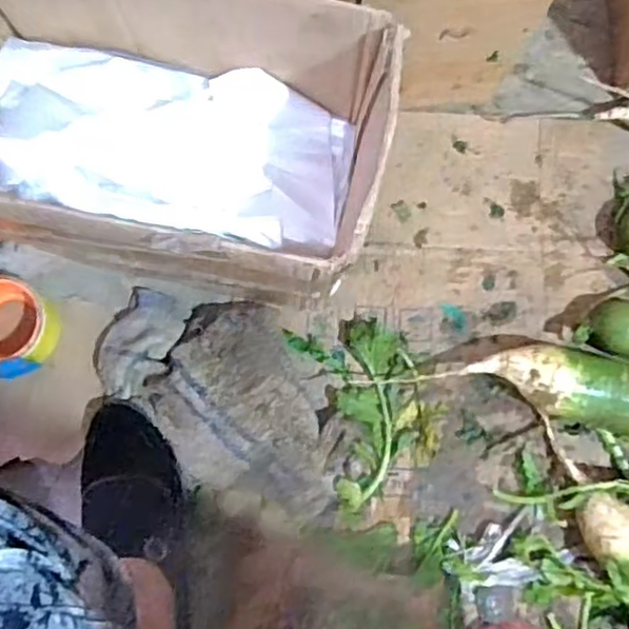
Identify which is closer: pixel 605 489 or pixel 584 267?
pixel 605 489

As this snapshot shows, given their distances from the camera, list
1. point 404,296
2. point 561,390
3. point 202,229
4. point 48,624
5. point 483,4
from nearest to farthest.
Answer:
1. point 48,624
2. point 202,229
3. point 483,4
4. point 561,390
5. point 404,296

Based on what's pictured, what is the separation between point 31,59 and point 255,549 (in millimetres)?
481

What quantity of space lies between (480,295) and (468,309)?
0.020 meters

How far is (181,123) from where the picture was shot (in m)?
0.559

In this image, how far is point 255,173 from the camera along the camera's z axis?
59.0 cm

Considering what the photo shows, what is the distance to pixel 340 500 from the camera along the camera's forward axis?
638 mm

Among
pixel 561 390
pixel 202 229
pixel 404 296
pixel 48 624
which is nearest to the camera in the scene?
pixel 48 624

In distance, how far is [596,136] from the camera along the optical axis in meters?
0.739

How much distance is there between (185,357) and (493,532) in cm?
32.9

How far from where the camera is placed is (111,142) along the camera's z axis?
502 mm

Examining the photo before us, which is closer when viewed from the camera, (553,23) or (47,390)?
(47,390)

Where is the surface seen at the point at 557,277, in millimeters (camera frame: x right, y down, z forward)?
(246, -39, 702)

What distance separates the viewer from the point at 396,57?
0.461 metres

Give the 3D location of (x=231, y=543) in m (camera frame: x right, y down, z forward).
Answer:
(-0.079, 0.213, 0.644)

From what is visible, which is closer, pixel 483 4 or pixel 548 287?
pixel 483 4

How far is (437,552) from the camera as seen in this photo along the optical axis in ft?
2.140

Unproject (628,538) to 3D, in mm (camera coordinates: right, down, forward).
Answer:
(267, 190, 607)

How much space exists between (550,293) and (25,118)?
517 mm

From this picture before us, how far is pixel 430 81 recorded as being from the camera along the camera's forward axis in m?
0.669

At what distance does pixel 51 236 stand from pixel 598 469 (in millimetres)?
540

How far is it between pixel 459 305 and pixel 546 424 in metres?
0.139

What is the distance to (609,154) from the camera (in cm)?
73.4
